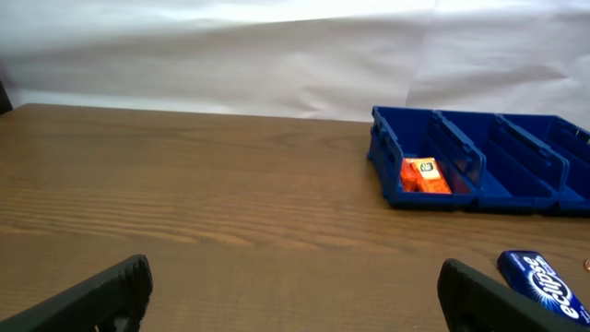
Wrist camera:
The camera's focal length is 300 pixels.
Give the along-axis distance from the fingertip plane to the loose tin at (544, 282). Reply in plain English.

13.7 centimetres in the pointing direction.

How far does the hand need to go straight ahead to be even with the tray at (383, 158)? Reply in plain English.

Looks like 31.2 centimetres.

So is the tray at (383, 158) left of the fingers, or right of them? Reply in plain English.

Confirmed: right.

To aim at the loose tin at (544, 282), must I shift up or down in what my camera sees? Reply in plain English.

Down, in the camera frame.

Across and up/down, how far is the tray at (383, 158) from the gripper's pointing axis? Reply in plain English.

Move 11.0 centimetres to the right and 10.0 centimetres down.

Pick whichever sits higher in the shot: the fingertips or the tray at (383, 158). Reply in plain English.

The tray at (383, 158) is higher in the shot.

